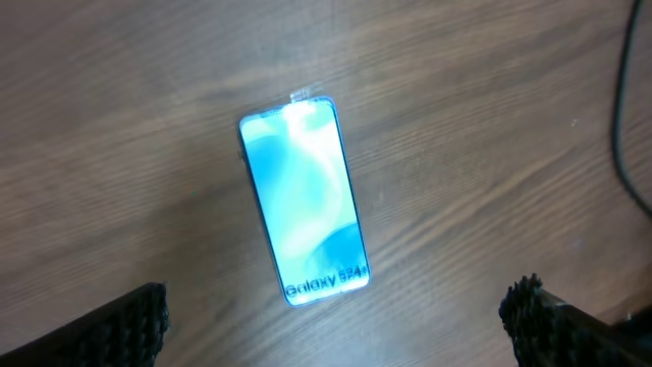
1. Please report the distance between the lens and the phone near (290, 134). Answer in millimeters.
252
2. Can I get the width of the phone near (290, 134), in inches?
2.9
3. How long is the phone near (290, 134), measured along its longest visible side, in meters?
0.159
